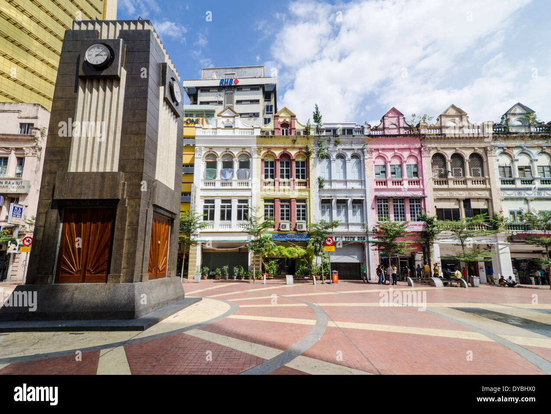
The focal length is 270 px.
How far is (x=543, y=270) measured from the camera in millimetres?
23653

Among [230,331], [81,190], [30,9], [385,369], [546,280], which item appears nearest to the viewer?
[385,369]

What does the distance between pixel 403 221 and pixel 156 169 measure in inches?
891

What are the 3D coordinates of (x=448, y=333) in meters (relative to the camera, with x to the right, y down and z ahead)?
(4.02, 2.92, 6.31)

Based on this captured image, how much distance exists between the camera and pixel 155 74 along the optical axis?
8.89m

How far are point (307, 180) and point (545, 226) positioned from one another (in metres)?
19.7

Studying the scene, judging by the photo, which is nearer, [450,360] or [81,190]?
[450,360]

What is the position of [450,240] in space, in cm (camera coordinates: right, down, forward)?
(1577, 300, 2444)

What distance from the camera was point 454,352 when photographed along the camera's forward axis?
4.93 m

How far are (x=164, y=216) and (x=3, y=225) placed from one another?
2448cm

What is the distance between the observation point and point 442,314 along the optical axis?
28.2 ft

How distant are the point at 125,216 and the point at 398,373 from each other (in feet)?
23.6

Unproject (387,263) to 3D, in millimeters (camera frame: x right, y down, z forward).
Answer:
(10312, 5138, 24932)

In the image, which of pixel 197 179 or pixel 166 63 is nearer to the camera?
pixel 166 63

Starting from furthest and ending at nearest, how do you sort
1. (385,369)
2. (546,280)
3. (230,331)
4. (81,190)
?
(546,280)
(81,190)
(230,331)
(385,369)

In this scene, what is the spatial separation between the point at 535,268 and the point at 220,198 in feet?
95.2

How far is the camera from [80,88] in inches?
318

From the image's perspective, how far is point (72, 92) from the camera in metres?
8.05

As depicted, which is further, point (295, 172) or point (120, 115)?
point (295, 172)

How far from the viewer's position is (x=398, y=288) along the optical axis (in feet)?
56.6

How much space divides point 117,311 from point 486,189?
3058cm

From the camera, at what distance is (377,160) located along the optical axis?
1055 inches
